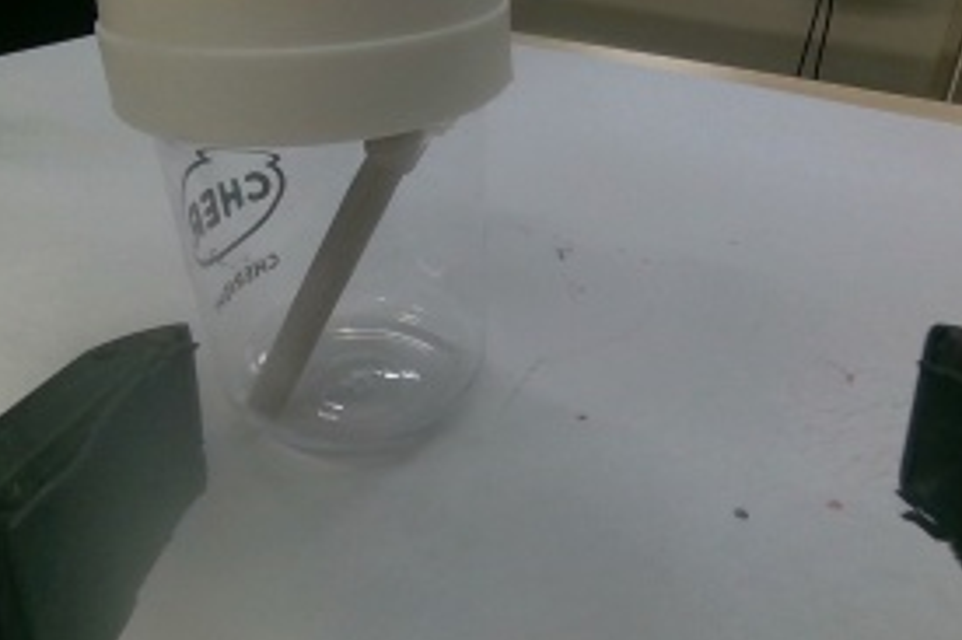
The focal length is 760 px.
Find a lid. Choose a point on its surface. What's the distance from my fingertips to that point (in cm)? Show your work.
Where the fingertips would meet: at (541, 348), depth ≈ 11.2 cm
Lid: at (299, 29), depth ≈ 12.3 cm
Forward = object depth - fingertip depth = 12.3 - 11.2 = 1.1 cm
Right of the fingertips ≈ -3.8 cm
Down from the fingertips ≈ -5.1 cm
Total distance = sqrt(forward^2 + right^2 + down^2) = sqrt(1.1^2 + (-3.8)^2 + (-5.1)^2) = 6.5 cm
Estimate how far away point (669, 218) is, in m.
0.321
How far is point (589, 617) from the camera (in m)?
0.160
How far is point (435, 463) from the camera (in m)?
0.199
